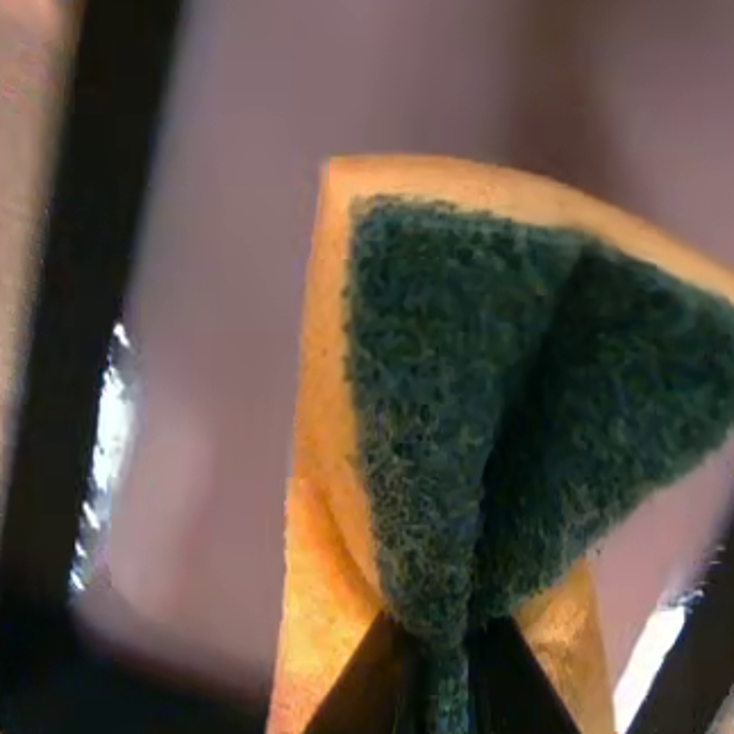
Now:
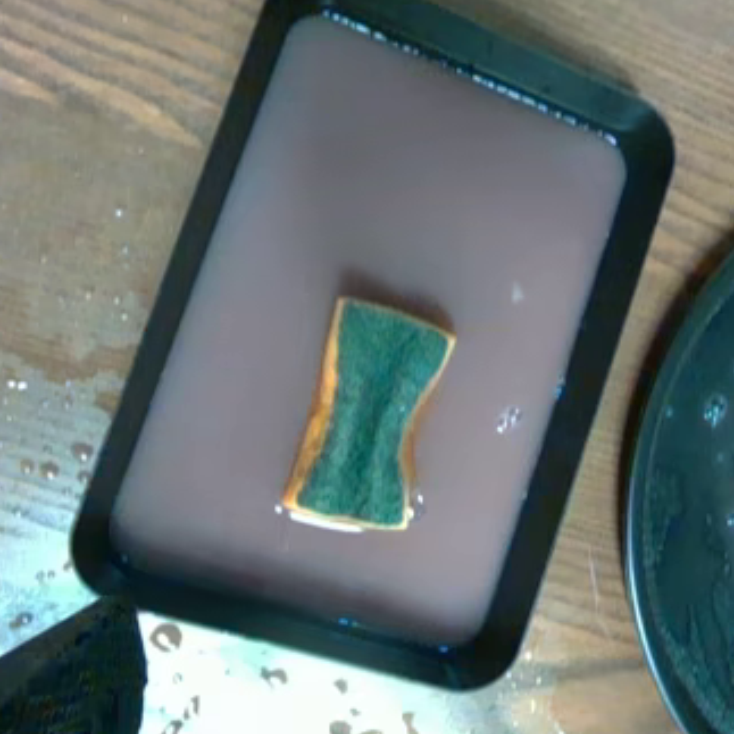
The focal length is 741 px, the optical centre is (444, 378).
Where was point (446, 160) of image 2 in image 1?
[549, 69]
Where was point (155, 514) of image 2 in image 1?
[134, 605]
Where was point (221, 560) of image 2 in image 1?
[221, 665]
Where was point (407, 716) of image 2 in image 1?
out of view
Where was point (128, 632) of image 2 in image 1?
on the gripper
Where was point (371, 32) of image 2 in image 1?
out of view
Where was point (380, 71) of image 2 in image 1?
out of view
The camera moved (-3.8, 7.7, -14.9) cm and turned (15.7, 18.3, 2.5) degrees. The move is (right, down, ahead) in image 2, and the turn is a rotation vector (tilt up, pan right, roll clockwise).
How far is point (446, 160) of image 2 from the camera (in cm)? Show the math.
In image 1: (549, 69)
Lens distortion: small
Corrected for the turn = (549, 69) rotated by (-15.7, -18.3, -2.5) degrees = (301, 289)
Disparity in x = 301 − 446 = -145 px
Pixels from centre = 301 − 444 = -143 px
Depth = (focal length × move right − pixels from centre × move ahead) ÷ disparity = (741 × (-3.8) − (-143) × (-14.9)) ÷ (-145) = (-2815.8 − 2130.7) ÷ (-145) = -4946.5 ÷ (-145) = 34.1 cm
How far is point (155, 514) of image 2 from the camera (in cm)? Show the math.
In image 1: (134, 605)
Lens distortion: small
Corrected for the turn = (134, 605) rotated by (-15.7, -18.3, -2.5) degrees = (-269, 977)
Disparity in y = 977 − 514 = 463 px
Pixels from centre = 977 − 378 = 599 px
Depth = (focal length × move down − pixels from centre × move ahead) ÷ disparity = (741 × 7.7 − 599 × (-14.9)) ÷ 463 = (5705.7 − (-8925.1)) ÷ 463 = 14630.8 ÷ 463 = 31.6 cm
